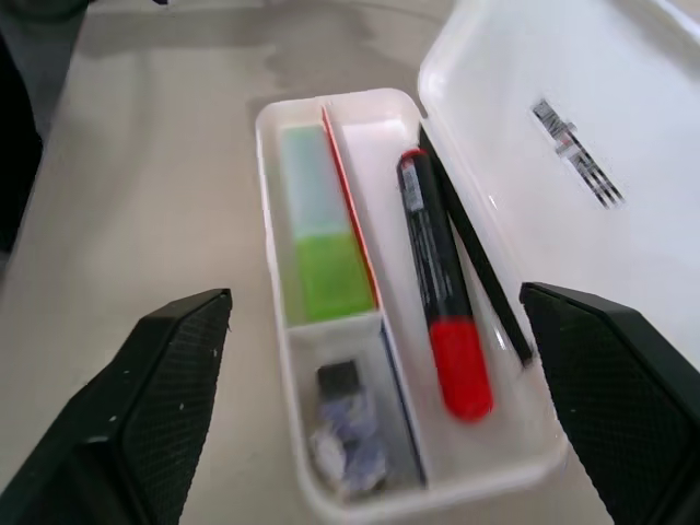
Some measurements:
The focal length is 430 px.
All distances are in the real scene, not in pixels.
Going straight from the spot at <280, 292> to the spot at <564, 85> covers 12.9 centimeters.
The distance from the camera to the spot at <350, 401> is 15.5 centimeters.
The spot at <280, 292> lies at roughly 17.1 centimeters from the camera.
